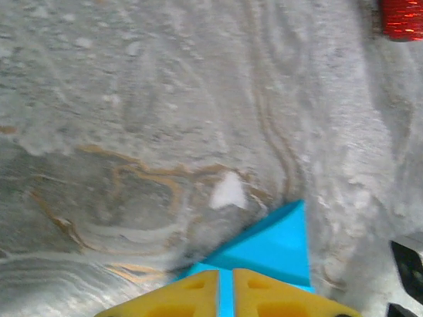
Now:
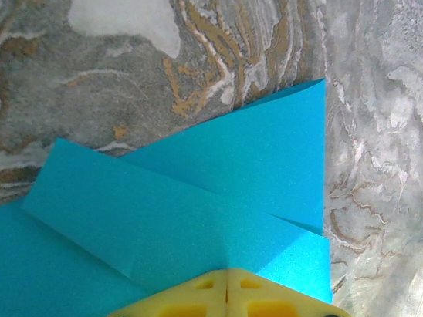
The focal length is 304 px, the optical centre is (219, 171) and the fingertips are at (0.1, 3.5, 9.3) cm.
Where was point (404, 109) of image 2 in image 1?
[364, 197]
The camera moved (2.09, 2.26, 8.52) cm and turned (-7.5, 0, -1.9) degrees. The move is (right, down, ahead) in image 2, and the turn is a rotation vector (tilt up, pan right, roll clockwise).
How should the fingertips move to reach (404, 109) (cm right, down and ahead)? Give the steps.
Match in image 1: (364, 197)
Lens distortion: small
Without the rotation = (364, 197) rotated by (7.5, 0, 1.9) degrees = (363, 162)
Disparity in y = 162 - 109 = 53 px
Pixels from centre = 162 - 171 = -9 px
Depth = (focal length × move down - pixels from centre × move ahead) / disparity = (304 × 2.26 - (-9) × 8.52) / 53 = (687.04 - (-76.68)) / 53 = 763.72 / 53 = 14.4 cm
Right of the camera = (x - centre x) × depth / focal length = (404 - 219) × 14.4 / 304 = 8.8 cm
Down from the camera = (y - centre y) × depth / focal length = (109 - 171) × 14.4 / 304 = -2.9 cm
From the fingertips = (right, down, depth) - fingertips = (8.8, -2.9, 14.4) - (0.1, 3.5, 9.3) = (8.7, -6.4, 5.1) cm
Between the fingers? no
